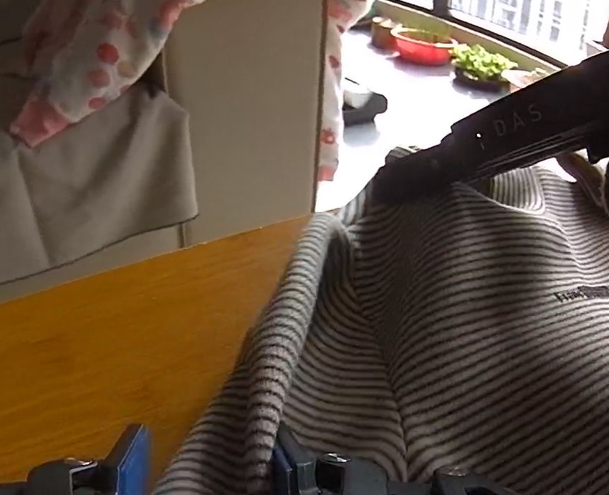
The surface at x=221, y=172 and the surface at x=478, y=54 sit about 209.8 centimeters from each other.
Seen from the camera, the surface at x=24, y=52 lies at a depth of 67.9 centimeters.
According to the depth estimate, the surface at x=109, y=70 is 56.8 centimeters from the camera.
